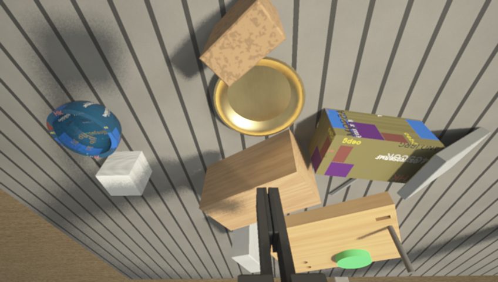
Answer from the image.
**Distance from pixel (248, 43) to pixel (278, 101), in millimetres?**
86 mm

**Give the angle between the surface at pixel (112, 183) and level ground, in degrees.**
0 degrees

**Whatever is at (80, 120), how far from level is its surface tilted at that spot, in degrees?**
0 degrees

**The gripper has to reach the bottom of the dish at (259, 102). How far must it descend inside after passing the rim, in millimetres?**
9 mm

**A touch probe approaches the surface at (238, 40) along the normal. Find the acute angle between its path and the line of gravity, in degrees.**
0 degrees

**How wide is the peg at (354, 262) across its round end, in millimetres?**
52 mm

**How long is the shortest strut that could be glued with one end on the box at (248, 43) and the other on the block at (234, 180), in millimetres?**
85 mm

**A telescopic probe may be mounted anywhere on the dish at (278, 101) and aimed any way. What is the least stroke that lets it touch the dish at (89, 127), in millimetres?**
89 mm

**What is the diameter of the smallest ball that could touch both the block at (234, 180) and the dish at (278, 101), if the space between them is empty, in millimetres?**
10 mm

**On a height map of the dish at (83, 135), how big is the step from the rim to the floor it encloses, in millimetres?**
18 mm

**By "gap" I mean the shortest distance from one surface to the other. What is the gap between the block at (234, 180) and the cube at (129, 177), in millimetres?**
64 mm

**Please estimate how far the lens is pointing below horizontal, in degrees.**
48 degrees

